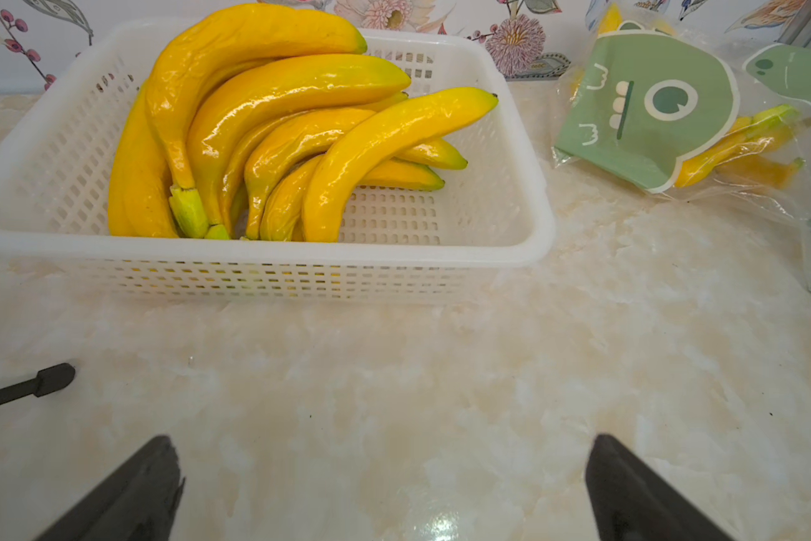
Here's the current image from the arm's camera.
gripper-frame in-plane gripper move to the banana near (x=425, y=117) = 3 cm to the right, 1 cm up
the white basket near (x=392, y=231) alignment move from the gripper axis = 1 cm to the right, 9 cm down
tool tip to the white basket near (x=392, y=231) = 29 cm
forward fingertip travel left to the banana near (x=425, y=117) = 25 cm
